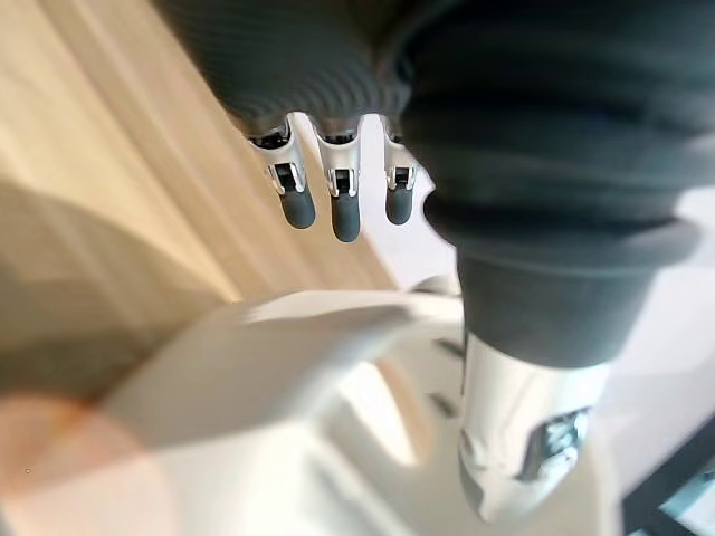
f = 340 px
The camera is separated from the surface at x=163, y=411 by 0.09 meters.
Checking the surface at x=596, y=341 against the surface at x=75, y=161, the farther from the camera turns out to be the surface at x=75, y=161.
The real-world distance between the surface at x=236, y=449 and the surface at x=596, y=341 is approximately 0.08 meters.
The surface at x=236, y=449 lies at roughly 0.08 meters from the camera.
The camera is separated from the surface at x=84, y=443 by 0.08 meters.
From the lens, the surface at x=555, y=455 is about 0.07 meters away.
The surface at x=7, y=238 sits 0.09 meters from the camera.
